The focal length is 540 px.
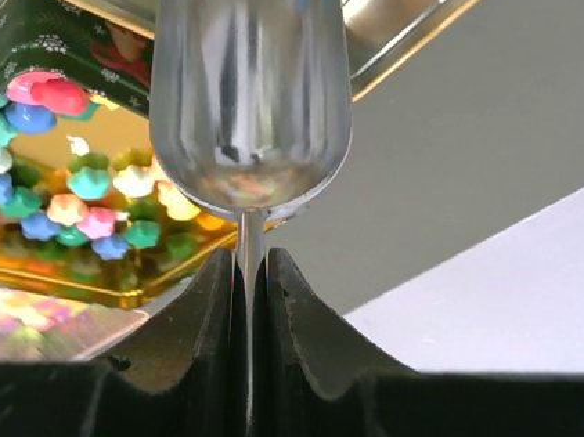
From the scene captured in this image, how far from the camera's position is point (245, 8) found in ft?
0.432

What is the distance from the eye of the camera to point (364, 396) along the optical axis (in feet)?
0.123

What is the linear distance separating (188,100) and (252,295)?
52 mm

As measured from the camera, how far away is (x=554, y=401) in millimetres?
34

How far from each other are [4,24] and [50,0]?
0.020 meters

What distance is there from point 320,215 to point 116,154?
0.176 m

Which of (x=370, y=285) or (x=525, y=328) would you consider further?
(x=370, y=285)

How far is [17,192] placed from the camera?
302 mm

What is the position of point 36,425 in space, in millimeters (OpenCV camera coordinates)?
(-15, 12, 32)

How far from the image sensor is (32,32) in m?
0.188

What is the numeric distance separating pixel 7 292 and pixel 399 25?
0.357 metres

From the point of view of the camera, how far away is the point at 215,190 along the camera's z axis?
5.41 inches

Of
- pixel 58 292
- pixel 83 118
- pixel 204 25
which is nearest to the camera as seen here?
pixel 204 25

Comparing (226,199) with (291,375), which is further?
(226,199)

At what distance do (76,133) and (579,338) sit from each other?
423 mm

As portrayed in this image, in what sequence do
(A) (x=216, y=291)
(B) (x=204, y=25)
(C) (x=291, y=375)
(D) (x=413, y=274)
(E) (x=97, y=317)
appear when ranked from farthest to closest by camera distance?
(D) (x=413, y=274)
(E) (x=97, y=317)
(B) (x=204, y=25)
(A) (x=216, y=291)
(C) (x=291, y=375)

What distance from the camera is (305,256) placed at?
48.9 cm

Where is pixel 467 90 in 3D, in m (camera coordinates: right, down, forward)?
(0.106, -0.078, 0.331)

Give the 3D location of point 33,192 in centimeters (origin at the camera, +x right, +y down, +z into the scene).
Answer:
(-15.3, -1.5, 31.3)

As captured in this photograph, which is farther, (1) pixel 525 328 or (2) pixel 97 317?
(1) pixel 525 328

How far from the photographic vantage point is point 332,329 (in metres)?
0.092

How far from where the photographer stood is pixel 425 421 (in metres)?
0.033

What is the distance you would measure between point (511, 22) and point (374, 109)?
87 mm
